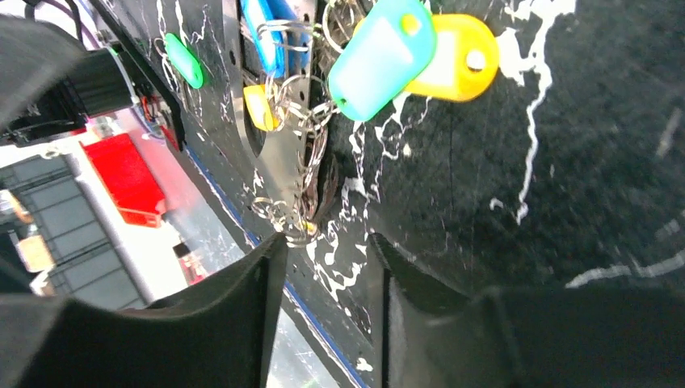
(1) A shout from the camera bounces off each object. Which of the yellow tag at x=265, y=121 or the yellow key at x=455, y=78 sends its echo back quicker?
Solution: The yellow key
(2) Which side, right or left, should the arm veer to deliberately nudge the yellow key at x=455, y=78?
Solution: Right
(3) In Hebrew reading order, which of the yellow key at x=455, y=78 or the green tag at x=182, y=58 would be read first?
Solution: The yellow key
